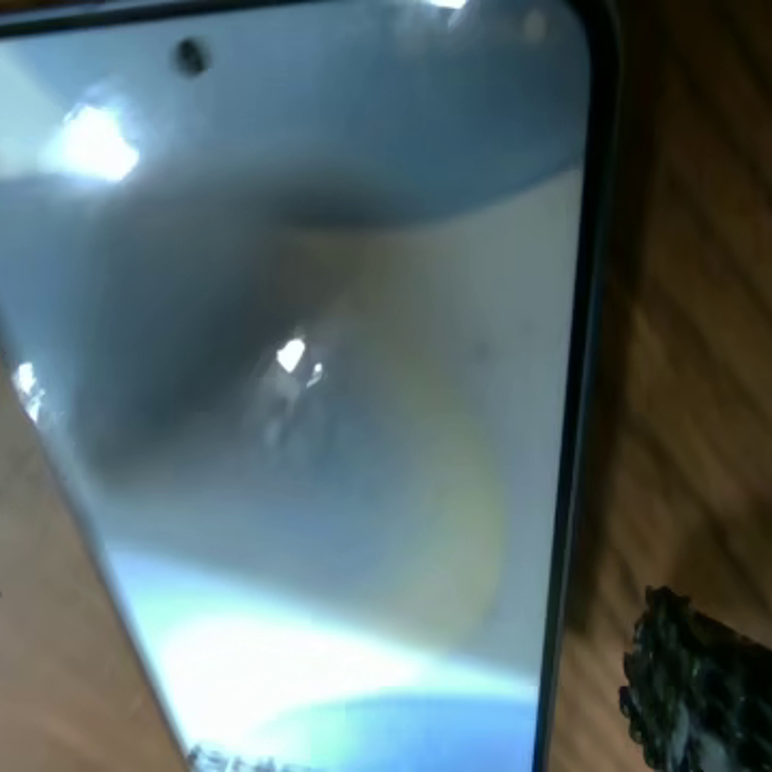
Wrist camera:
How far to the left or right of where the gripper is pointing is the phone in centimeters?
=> 0.3 centimetres to the left
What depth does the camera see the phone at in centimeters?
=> ~7.2 centimetres
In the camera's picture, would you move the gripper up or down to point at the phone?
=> up
